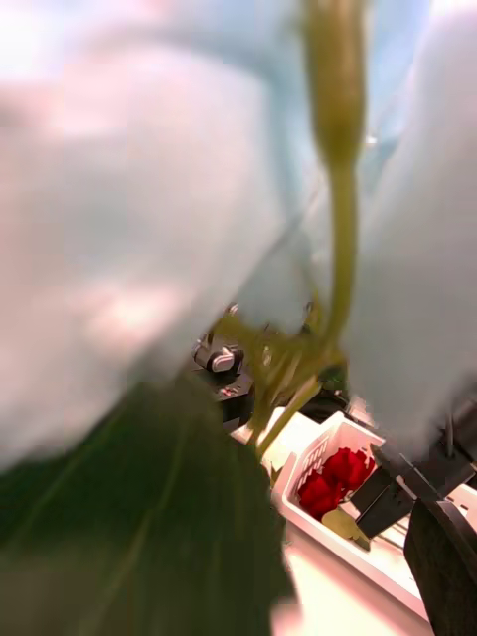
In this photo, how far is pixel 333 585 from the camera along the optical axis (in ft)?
1.82

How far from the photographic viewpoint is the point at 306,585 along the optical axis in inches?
21.26

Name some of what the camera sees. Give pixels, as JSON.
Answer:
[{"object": "blue flower", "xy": [148, 219]}]

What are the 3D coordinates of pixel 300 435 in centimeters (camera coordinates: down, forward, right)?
(28.4, 93.9, 15.5)

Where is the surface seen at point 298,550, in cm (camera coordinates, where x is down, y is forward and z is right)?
(36.0, 59.9, 9.7)

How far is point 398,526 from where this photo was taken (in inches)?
28.01

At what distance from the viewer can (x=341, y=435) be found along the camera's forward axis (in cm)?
81.7

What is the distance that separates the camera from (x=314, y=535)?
1.986 feet

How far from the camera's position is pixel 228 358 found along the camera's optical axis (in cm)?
253.5

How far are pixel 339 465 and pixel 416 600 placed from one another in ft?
0.71

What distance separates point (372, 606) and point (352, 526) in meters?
0.12

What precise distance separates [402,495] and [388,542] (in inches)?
13.58

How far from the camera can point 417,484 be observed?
384 mm

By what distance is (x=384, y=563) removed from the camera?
2.009 feet
